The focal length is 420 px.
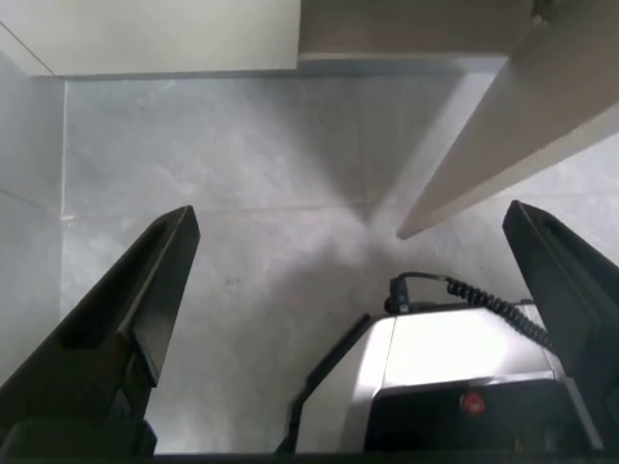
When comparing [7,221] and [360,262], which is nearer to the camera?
[7,221]

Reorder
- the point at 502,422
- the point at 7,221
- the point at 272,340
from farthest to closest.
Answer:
the point at 272,340 > the point at 7,221 > the point at 502,422

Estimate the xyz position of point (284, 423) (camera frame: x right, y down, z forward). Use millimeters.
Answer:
(-45, 340, 739)

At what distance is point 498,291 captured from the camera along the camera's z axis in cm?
80.1

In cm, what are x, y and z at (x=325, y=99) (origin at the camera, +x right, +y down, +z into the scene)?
(3.3, -26.6, 84.6)

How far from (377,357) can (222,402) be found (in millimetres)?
355

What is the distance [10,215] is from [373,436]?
60.5 cm

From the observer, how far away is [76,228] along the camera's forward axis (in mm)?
767

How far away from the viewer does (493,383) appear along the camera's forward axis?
20.99 inches

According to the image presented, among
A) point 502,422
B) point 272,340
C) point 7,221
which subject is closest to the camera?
point 502,422

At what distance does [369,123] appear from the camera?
84.6 centimetres

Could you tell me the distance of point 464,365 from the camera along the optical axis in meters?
0.532

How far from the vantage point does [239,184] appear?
0.807 meters

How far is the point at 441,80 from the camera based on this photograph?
2.866 feet

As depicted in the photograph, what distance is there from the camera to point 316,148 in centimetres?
83.1

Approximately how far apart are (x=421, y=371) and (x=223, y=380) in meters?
0.378

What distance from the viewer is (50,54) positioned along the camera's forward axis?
2.128 ft

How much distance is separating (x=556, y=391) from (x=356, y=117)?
586 millimetres

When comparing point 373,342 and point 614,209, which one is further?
point 614,209

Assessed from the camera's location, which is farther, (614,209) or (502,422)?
(614,209)

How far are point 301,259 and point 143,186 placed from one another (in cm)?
32.4

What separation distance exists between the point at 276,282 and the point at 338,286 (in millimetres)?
116

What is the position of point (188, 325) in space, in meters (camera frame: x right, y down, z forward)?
(-0.216, 0.168, 0.758)
